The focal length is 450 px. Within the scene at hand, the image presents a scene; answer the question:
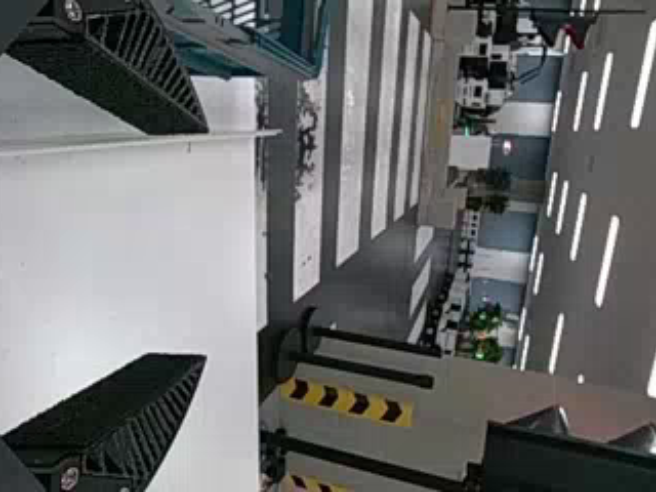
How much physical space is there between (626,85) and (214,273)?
7258 mm

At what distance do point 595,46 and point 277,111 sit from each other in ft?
28.412

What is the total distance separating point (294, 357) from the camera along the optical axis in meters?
2.642

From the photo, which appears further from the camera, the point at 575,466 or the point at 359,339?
the point at 359,339

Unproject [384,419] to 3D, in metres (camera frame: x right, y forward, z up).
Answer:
(0.319, 2.472, -0.971)

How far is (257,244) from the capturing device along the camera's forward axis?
2216mm

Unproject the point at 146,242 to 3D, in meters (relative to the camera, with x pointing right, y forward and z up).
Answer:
(-0.183, 0.466, 0.003)

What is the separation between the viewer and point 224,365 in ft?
2.088

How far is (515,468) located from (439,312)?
8.569m

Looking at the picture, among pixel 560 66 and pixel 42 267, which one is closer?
pixel 42 267

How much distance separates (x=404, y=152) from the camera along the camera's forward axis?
5.094m

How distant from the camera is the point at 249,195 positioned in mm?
638

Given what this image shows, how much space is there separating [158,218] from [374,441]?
2.298m

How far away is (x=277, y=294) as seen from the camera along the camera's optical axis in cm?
250.3

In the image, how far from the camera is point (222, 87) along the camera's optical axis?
554mm

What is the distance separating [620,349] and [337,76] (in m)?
4.347

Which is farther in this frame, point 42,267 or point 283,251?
point 283,251

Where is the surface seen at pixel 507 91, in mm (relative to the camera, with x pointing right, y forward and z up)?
(3712, 8886, 3209)

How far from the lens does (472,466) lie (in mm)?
1657

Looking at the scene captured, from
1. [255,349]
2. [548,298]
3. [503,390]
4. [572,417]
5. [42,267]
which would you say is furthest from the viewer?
[548,298]

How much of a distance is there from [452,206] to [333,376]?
458.0 cm

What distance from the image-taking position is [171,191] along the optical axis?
0.489 m

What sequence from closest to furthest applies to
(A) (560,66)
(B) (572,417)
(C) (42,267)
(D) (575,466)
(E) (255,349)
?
(C) (42,267)
(E) (255,349)
(D) (575,466)
(B) (572,417)
(A) (560,66)
